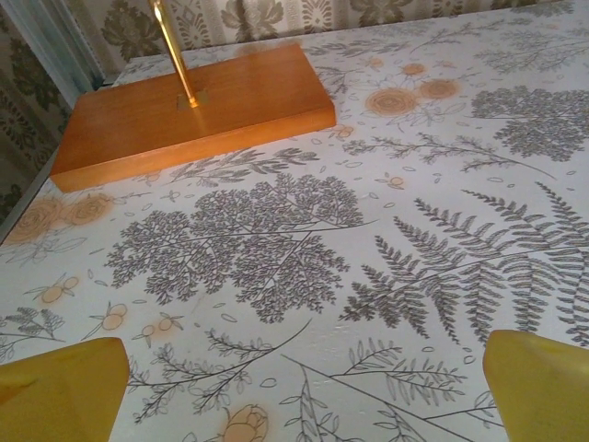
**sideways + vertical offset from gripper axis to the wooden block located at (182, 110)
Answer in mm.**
Left 96 millimetres, up 27 millimetres.

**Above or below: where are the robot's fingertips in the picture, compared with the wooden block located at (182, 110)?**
Below.

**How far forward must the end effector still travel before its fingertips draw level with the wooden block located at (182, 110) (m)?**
0.230 metres.

